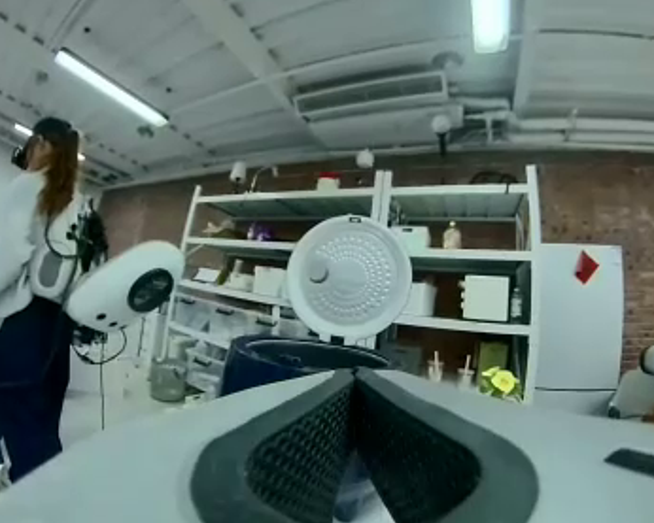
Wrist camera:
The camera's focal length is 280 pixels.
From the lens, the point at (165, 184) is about 4.11 m away.
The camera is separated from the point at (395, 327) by 2.23 m.
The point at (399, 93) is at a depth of 1.84 m.
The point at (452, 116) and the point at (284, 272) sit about 1.75 m from each other.
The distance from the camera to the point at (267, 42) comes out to 1.79 m.
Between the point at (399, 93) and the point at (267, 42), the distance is 1.10 m.
